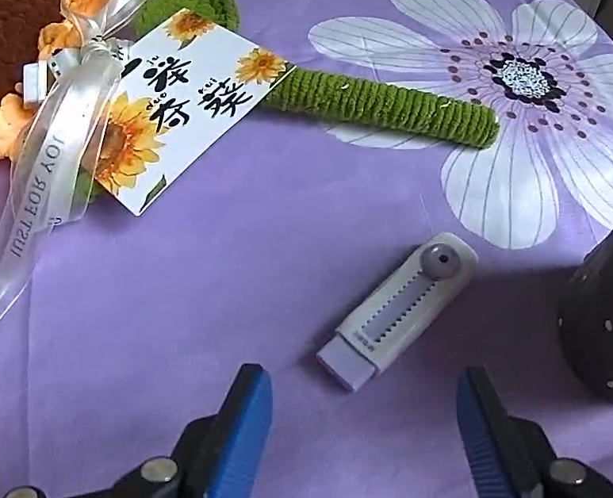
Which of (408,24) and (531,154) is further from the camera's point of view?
(408,24)

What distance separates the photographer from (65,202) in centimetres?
20.8

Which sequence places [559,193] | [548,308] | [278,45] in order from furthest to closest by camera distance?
1. [278,45]
2. [559,193]
3. [548,308]

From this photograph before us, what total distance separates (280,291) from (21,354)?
0.413 ft

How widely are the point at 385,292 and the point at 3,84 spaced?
0.790ft

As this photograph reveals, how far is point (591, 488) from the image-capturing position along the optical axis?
0.06 meters

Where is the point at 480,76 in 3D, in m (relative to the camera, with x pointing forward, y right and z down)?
(0.271, 0.104, -0.106)

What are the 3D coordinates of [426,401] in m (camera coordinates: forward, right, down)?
(0.176, 0.045, 0.059)

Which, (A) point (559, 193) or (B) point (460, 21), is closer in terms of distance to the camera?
(A) point (559, 193)

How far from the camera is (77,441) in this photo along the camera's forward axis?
17.3 cm

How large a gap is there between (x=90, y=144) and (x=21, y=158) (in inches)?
1.32

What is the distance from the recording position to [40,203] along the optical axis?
200mm

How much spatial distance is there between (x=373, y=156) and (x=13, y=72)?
21.4 centimetres

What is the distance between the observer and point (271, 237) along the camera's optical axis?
0.716ft

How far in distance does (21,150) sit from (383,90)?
0.18m

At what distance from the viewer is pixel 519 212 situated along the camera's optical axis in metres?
0.22

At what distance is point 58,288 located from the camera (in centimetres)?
21.0

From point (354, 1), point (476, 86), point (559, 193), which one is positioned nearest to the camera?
point (559, 193)

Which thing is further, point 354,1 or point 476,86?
point 354,1

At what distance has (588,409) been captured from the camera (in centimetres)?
16.8

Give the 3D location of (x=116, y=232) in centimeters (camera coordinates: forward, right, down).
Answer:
(22.4, -9.3, -0.8)

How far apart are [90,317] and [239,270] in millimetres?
72

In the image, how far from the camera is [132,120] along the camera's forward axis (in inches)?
8.77
